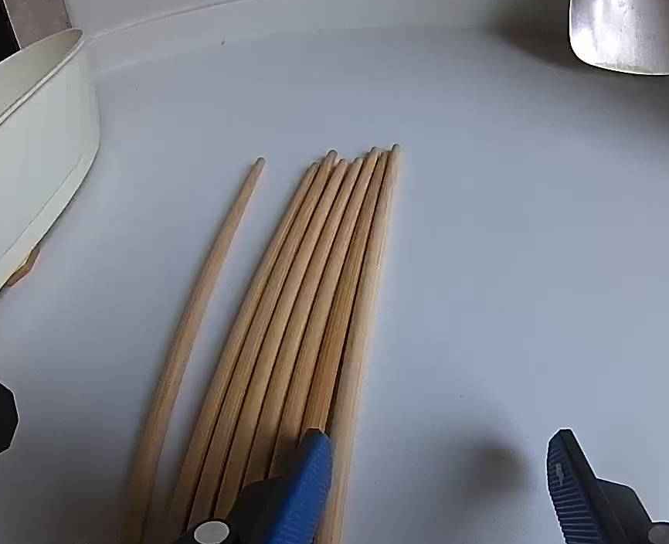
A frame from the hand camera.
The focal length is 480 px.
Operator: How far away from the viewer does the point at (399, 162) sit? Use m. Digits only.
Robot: 0.22
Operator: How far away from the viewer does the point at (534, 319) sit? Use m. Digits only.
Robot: 0.15
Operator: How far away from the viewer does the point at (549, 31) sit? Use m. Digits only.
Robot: 0.32
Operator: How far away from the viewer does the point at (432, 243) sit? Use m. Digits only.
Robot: 0.18
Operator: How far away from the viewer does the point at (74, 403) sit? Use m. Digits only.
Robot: 0.16
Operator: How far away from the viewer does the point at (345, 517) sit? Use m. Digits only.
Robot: 0.12
